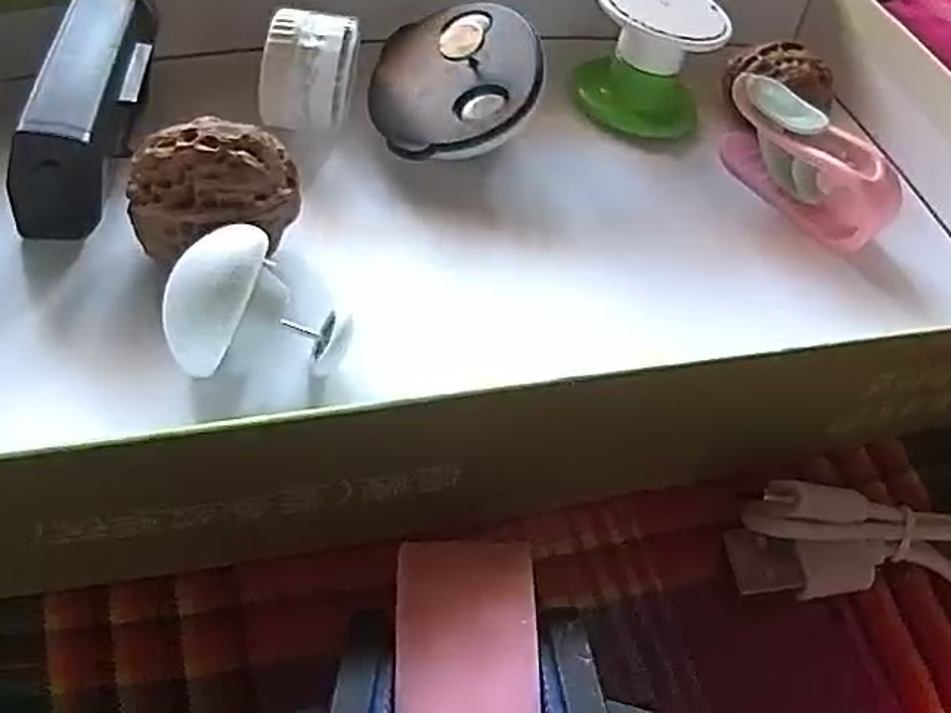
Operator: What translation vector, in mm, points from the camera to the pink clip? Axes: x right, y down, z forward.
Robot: (82, -56, 195)
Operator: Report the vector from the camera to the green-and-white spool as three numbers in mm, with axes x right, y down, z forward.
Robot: (45, -84, 202)
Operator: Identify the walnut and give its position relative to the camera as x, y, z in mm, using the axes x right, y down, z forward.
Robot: (-42, -38, 150)
